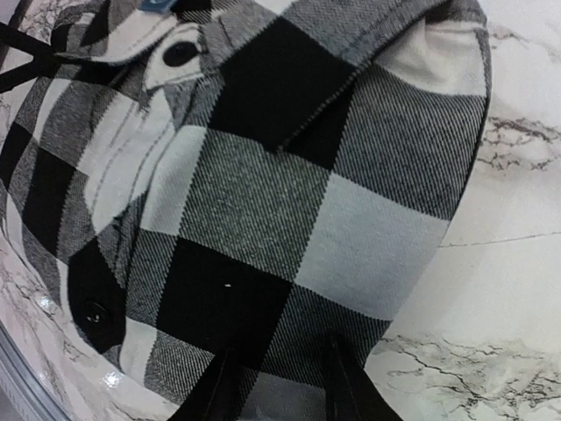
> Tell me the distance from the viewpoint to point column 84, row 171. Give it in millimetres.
approximately 97 mm
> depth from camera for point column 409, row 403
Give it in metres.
approximately 0.106 m
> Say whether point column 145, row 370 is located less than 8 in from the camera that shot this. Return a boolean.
true
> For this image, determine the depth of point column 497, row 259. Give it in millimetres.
approximately 99 mm
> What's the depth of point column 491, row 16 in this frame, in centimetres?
approximately 10.0 cm
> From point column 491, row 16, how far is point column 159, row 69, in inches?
approximately 6.1 in
